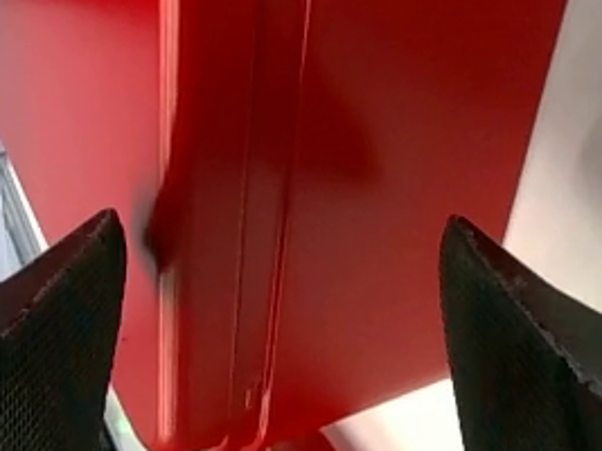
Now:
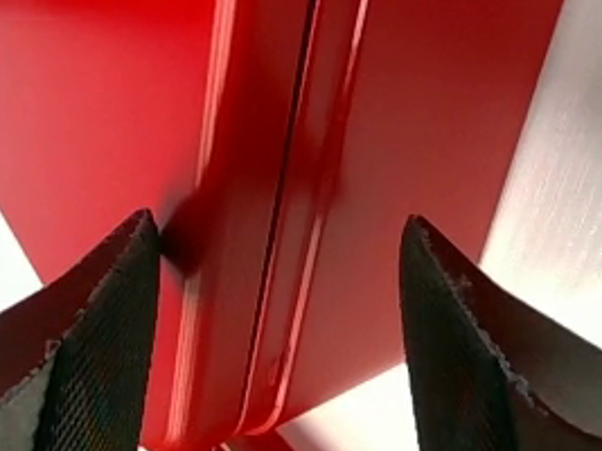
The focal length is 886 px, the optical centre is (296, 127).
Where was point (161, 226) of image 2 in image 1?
moved
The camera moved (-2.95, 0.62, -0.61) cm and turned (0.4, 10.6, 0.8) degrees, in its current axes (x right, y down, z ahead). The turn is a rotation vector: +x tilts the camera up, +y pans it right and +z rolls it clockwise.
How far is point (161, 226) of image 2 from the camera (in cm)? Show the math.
Same point in image 1: it moved, so can't triangulate
Estimated depth: about 14.3 cm
